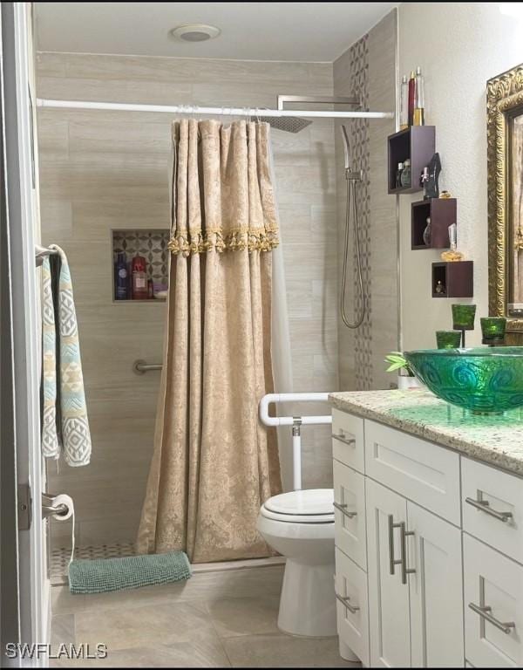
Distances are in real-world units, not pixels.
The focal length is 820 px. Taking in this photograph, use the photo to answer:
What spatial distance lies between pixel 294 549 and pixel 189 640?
1.47ft

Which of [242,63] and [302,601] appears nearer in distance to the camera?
[302,601]

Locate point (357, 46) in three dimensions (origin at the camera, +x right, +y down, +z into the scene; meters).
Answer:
(0.43, -1.27, 3.62)

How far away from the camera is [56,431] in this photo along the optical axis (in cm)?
205

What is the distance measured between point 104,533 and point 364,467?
1.86 metres

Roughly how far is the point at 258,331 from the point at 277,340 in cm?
11

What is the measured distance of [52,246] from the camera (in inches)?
82.4

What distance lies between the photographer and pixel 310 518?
8.79 feet

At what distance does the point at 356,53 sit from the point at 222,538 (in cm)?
217

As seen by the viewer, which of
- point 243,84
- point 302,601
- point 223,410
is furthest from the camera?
point 243,84

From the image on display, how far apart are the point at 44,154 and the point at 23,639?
278 centimetres

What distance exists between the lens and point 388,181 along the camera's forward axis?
3.12 metres

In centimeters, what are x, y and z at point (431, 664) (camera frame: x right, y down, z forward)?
(35, 69, 170)

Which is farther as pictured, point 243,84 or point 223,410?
point 243,84

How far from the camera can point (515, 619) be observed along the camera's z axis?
1.49m

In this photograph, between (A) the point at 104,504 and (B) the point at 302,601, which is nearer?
(B) the point at 302,601

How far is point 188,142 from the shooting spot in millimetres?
3238

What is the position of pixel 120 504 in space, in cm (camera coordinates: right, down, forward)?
(-64, 78, 374)

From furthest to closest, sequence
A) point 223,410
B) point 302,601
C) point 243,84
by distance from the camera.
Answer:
point 243,84 > point 223,410 > point 302,601

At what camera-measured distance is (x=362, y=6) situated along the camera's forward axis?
3.17 meters

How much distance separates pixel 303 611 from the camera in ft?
8.84

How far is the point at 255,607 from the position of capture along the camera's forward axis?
3.00 metres

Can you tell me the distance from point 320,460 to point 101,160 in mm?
1737
